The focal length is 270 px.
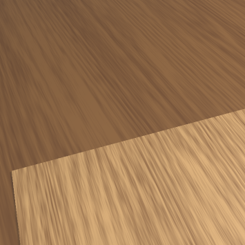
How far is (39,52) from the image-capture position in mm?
553

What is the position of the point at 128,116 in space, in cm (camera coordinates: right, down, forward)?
(0.9, -1.0, 44.5)

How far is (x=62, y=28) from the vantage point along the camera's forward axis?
616 millimetres

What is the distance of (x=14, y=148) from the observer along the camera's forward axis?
15.55 inches

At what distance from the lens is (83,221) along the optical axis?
323mm

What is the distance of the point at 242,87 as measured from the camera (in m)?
0.502

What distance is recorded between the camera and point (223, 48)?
0.583 m

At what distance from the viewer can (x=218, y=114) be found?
454 mm

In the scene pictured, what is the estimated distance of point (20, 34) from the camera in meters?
0.594

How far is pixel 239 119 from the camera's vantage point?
446mm

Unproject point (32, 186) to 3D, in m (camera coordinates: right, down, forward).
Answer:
(-0.121, 0.086, 0.352)
